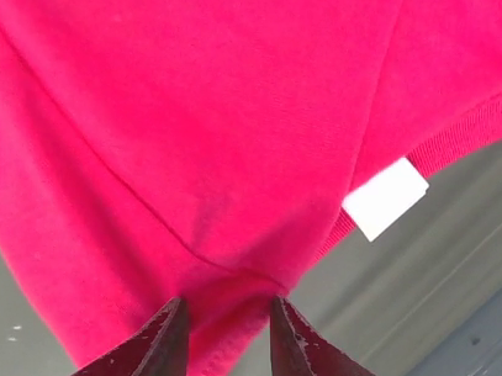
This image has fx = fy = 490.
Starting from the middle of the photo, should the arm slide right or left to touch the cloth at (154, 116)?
left
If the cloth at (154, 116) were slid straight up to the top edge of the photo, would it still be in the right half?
no
